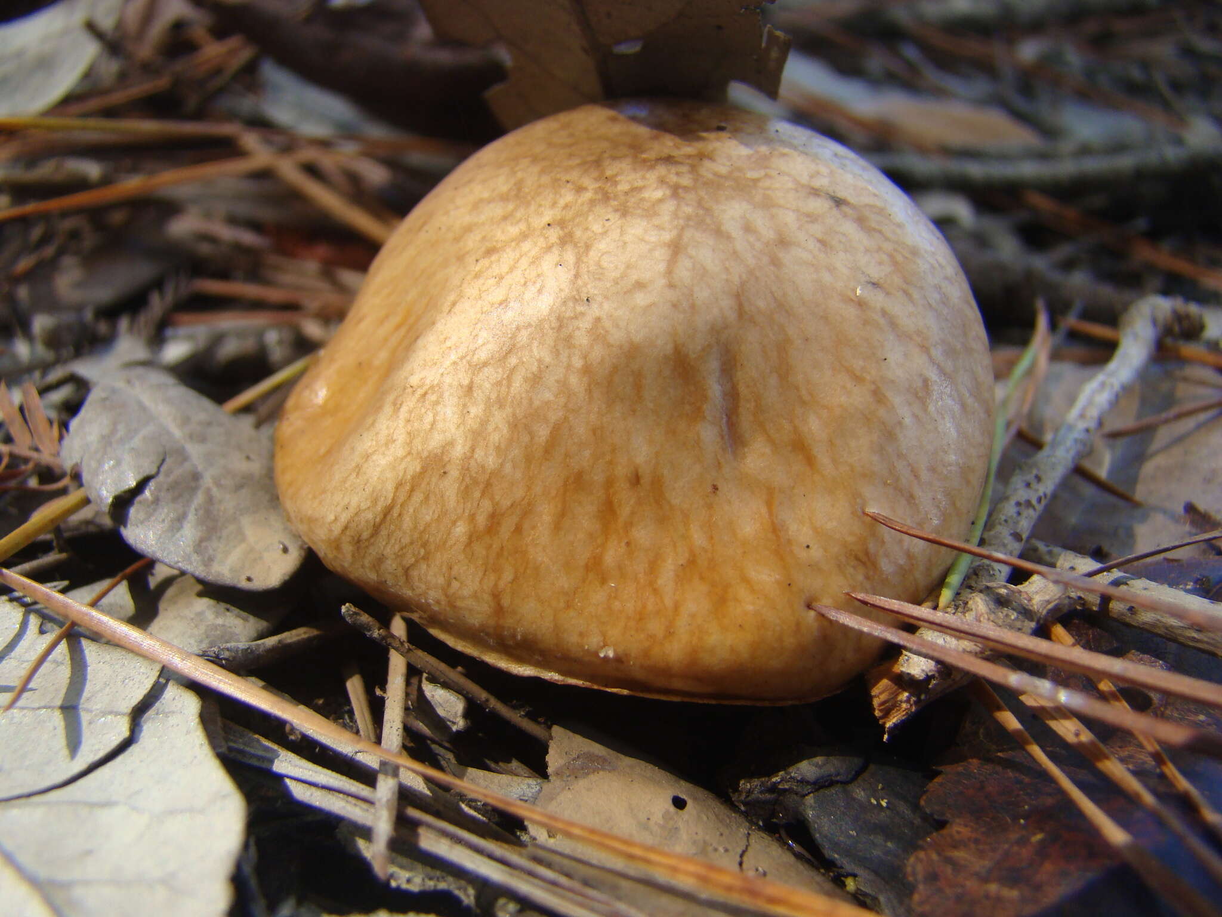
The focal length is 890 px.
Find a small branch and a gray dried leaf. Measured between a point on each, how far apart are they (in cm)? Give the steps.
Small branch: at (390, 745), depth: about 8.2 cm
Gray dried leaf: at (184, 479), depth: about 9.7 cm
Offset in the image plane: about 3.6 cm
Depth offset = 9.7 - 8.2 = 1.5 cm
Distance = sqrt(offset in the image plane^2 + depth offset^2) = sqrt(3.6^2 + 1.5^2) = 3.9 cm
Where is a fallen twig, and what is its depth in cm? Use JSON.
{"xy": [1036, 494], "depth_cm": 9.5}
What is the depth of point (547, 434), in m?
0.08
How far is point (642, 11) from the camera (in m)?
0.10
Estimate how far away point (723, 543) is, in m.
0.08
